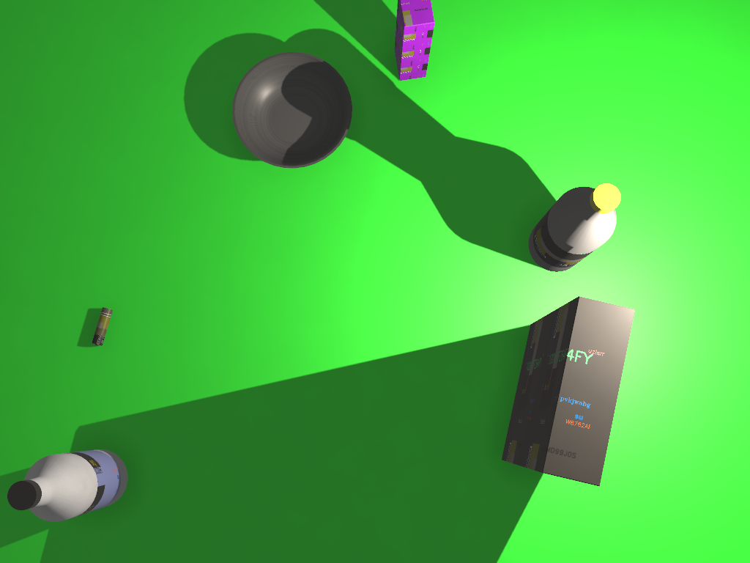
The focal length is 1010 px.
In this picture, how far from the camera is the spot at pixel (619, 302)? Tell me briefly.
Answer:
Maybe 1.38 m.
What's the depth of the battery at pixel (102, 326) in this frame? Tell me briefly.
Answer:
I'd estimate 1.36 m.
How far away from the viewer does the bottle at pixel (70, 484) sit? Tell me briefly.
Answer:
The depth is 1.13 m.
